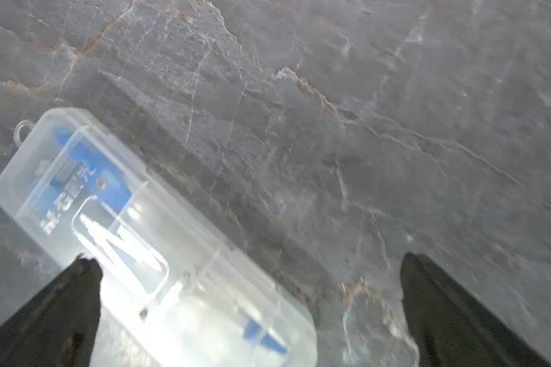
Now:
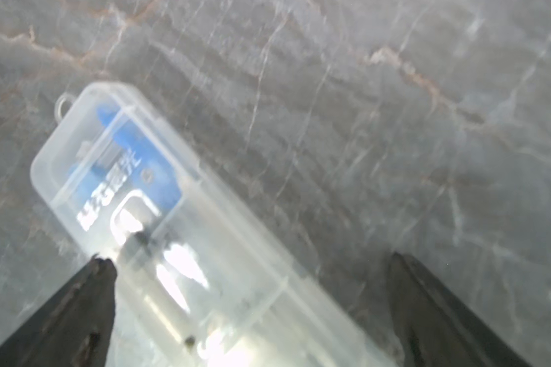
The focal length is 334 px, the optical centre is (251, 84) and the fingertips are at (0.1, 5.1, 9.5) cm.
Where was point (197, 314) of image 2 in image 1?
[149, 289]
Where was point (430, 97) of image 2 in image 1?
[320, 102]
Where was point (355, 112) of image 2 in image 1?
[267, 118]
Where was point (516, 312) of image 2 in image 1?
[386, 254]
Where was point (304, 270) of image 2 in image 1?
[234, 244]
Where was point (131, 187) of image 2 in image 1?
[88, 194]
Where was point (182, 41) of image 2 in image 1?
[127, 69]
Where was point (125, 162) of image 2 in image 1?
[81, 173]
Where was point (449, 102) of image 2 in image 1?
[333, 105]
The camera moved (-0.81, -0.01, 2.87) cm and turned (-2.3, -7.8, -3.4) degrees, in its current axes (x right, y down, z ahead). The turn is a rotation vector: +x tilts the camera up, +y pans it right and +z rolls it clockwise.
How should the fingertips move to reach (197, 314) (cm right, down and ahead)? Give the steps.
In image 1: (149, 289)
Lens distortion: small
Corrected for the turn = (149, 289) rotated by (2.3, 7.8, 3.4) degrees = (188, 260)
Disparity in y = 260 - 314 = -54 px
Pixels from centre = 260 - 84 = 176 px
Depth = (focal length * move down - pixels from centre * move ahead) / disparity = (334 * (-0.01) - 176 * 2.87) / (-54) = (-3.34 - 505.12) / (-54) = -508.46 / (-54) = 9.4 cm
Right of the camera ≈ -1.5 cm
Down from the camera ≈ 6.1 cm
From the fingertips = (right, down, depth) - fingertips = (-1.5, 6.1, 9.4) - (0.1, 5.1, 9.5) = (-1.6, 1.0, -0.1) cm
Is that point where the fingertips would close? yes
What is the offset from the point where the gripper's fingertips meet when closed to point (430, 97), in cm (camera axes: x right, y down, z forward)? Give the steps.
In image 1: (320, 102)
Lens distortion: small
Corrected for the turn = (320, 102) rotated by (2.3, 7.8, 3.4) degrees = (368, 95)
Disparity in x = 368 - 430 = -62 px
Pixels from centre = 368 - 251 = 117 px
Depth = (focal length * move right - pixels from centre * move ahead) / disparity = (334 * (-0.81) - 117 * 2.87) / (-62) = (-270.54 - 335.79) / (-62) = -606.33 / (-62) = 9.8 cm
Right of the camera = (x - centre x) * depth / focal length = (430 - 251) * 9.8 / 334 = 5.3 cm
Down from the camera = (y - centre y) * depth / focal length = (97 - 84) * 9.8 / 334 = 0.4 cm
From the fingertips = (right, down, depth) - fingertips = (5.3, 0.4, 9.8) - (0.1, 5.1, 9.5) = (5.2, -4.7, 0.3) cm
Is that point where the fingertips would close? no
